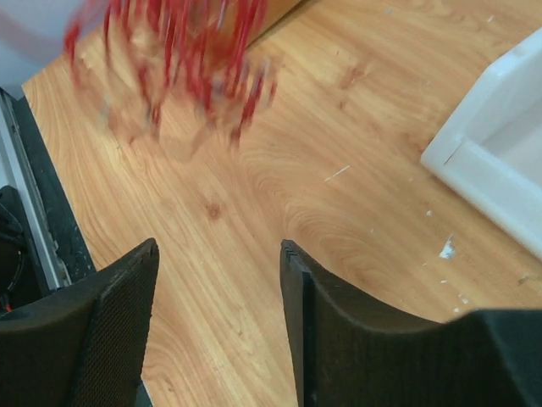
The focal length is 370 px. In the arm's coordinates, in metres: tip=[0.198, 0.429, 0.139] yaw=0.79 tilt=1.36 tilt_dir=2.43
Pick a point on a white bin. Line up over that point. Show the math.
White bin: pixel (511, 153)
Spot straight below the gripper: (281, 310)
Offset right in the image ≈ 0.167 m
Offset up in the image ≈ 0.094 m
Image right, in the arm's axes = (cos(yaw), sin(yaw)) = (cos(0.79), sin(0.79)) = (0.704, 0.710)
Image up, in the arm's axes = (-sin(yaw), cos(yaw)) = (-0.710, 0.704)
Move = offset right × image right + offset up × image up = 0.167 × (0.704, 0.710) + 0.094 × (-0.710, 0.704) = (0.051, 0.185) m
New position = tip + move = (0.198, 0.429) + (0.051, 0.185) = (0.249, 0.614) m
Length of the move = √(0.051² + 0.185²) = 0.192 m
Lined up already (within 0.02 m)? 0.192 ≥ 0.02, so no
